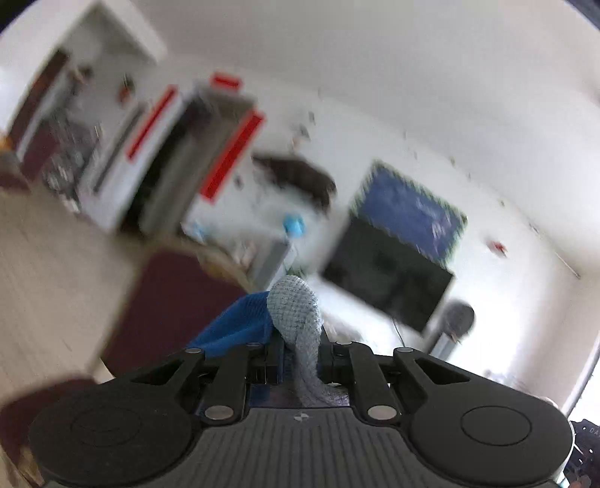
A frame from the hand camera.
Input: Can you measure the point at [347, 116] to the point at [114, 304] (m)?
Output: About 2.849 m.
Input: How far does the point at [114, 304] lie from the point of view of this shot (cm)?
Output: Around 166.7 cm.
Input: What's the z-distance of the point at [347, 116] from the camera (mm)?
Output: 2712 mm, roughly.
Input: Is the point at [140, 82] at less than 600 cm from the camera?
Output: yes
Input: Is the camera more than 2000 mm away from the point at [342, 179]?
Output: yes
